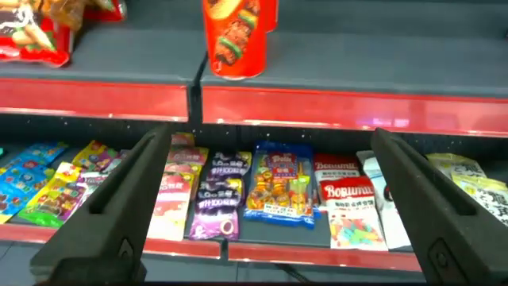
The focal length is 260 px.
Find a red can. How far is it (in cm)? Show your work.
Position in the image: (235, 23)
Edges: (206, 39), (266, 39)
Size in pixels = 266 - 206 = 60 px
Actual size: about 6.1 cm
Distance from the camera = focal length * actual size / size in pixels = 260 * 6.1 / 60 = 26.4 cm
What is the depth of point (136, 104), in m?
0.296
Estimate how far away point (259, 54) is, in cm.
27.3
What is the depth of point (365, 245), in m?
0.567
